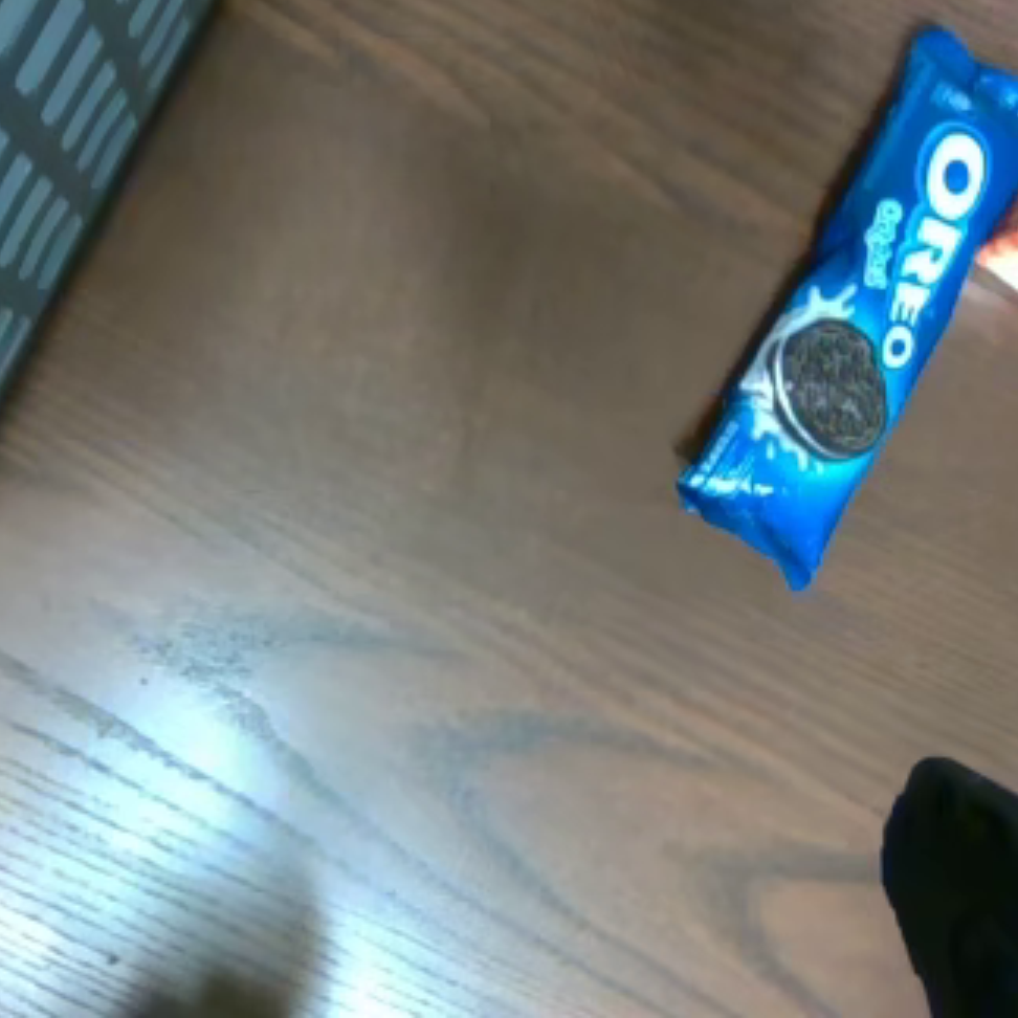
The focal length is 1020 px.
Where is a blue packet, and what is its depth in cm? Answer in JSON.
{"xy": [972, 124], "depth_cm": 35.1}
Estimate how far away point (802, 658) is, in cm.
36.8
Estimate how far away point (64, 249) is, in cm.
33.9
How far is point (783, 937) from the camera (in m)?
0.364
